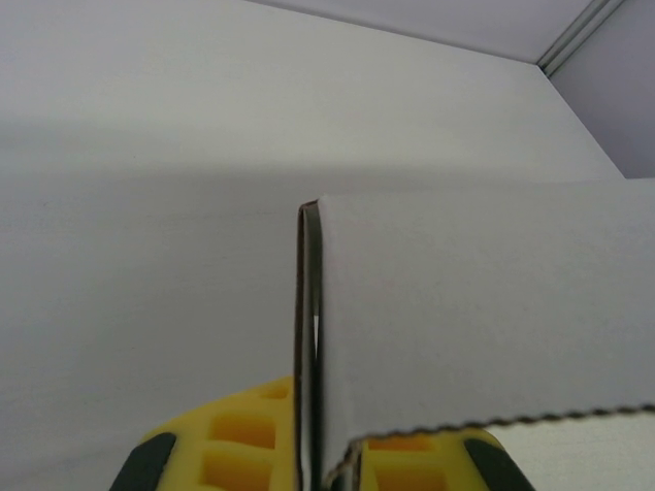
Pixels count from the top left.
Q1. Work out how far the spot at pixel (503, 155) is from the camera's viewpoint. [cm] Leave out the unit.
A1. 48.1

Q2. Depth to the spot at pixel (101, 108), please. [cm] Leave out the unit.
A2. 28.4

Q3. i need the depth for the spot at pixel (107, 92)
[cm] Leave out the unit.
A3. 29.4

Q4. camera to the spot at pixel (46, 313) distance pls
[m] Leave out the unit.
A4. 0.205

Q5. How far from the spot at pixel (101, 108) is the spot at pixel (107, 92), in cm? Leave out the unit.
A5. 1.8

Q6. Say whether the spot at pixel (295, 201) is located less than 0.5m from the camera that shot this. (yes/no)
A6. yes

